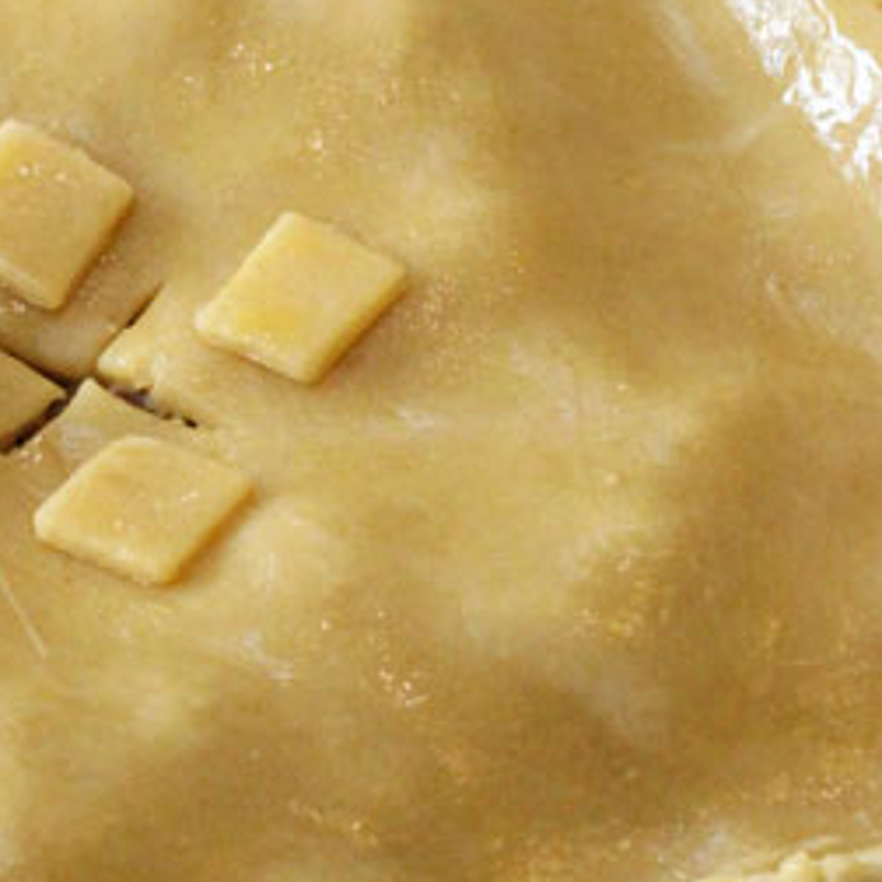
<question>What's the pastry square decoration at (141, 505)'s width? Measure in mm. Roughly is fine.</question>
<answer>18 millimetres</answer>
